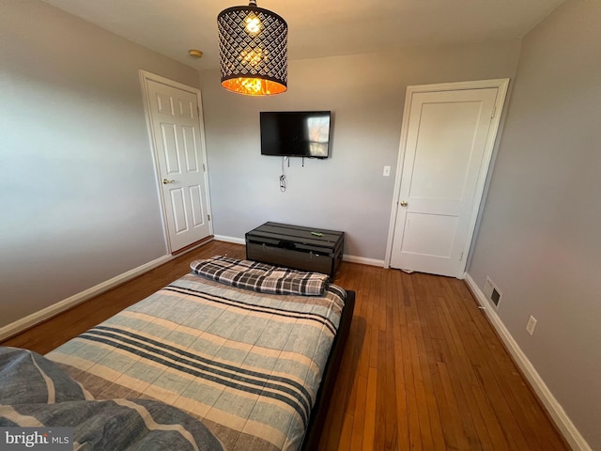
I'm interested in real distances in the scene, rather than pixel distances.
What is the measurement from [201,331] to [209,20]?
2370mm

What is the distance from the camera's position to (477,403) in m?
1.40

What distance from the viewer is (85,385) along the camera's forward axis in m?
0.93

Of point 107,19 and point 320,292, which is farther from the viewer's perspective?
point 107,19

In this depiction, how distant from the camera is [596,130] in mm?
1275

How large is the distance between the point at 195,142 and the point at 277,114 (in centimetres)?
123

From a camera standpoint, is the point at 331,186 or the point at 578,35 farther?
the point at 331,186

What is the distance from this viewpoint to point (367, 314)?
216 cm

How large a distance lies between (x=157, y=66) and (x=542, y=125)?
3.56 metres

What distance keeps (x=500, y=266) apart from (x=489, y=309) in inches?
15.9

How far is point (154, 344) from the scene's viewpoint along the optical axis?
116 cm

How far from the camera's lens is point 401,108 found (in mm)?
2518

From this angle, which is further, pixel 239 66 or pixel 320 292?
pixel 320 292

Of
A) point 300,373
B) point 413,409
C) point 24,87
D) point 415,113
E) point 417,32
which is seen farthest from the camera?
point 415,113

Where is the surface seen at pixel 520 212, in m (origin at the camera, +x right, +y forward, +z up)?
(1.69, 1.85, 0.10)

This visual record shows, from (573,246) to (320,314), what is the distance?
1.46 meters

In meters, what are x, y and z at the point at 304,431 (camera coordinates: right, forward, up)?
(0.02, 0.92, -0.79)

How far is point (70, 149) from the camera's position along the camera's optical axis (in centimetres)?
202

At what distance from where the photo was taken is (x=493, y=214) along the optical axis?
227cm

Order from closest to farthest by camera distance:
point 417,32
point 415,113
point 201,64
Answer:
point 417,32
point 415,113
point 201,64

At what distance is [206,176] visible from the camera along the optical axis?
3504mm

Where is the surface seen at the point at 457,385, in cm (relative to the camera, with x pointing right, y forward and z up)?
(98, 150, -100)

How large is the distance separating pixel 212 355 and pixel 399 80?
112 inches
